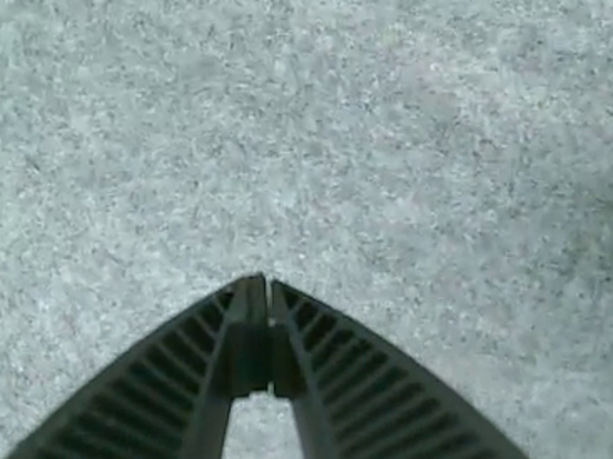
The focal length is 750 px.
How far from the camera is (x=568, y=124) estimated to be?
28.6cm

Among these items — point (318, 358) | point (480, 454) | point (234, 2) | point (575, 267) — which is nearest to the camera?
point (480, 454)

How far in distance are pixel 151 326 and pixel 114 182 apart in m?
0.062

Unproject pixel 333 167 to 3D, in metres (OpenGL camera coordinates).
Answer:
(0.011, 0.025, -0.302)

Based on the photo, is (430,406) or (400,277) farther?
(400,277)

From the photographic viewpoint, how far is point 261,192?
0.307m

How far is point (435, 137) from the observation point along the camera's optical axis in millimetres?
295

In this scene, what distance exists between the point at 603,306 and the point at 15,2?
0.911 ft

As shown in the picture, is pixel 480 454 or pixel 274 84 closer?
pixel 480 454

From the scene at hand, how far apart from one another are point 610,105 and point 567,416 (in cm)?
11.6

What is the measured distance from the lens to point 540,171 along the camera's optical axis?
0.941 feet

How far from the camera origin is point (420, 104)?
0.976 ft

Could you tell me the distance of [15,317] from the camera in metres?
0.321

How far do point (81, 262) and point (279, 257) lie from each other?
8.5 centimetres

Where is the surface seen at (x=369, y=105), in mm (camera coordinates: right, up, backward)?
(26, 50, -301)

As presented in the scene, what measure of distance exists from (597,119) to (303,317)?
7.91 inches

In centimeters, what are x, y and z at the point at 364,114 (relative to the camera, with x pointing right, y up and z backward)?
(2.4, 4.7, -30.1)

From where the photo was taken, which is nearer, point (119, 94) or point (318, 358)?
point (318, 358)

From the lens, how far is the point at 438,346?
11.39 inches

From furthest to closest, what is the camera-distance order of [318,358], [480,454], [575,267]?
[575,267] → [318,358] → [480,454]

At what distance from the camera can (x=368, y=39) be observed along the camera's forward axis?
0.303 m

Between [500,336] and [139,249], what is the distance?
0.486ft

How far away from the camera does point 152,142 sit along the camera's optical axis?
317mm
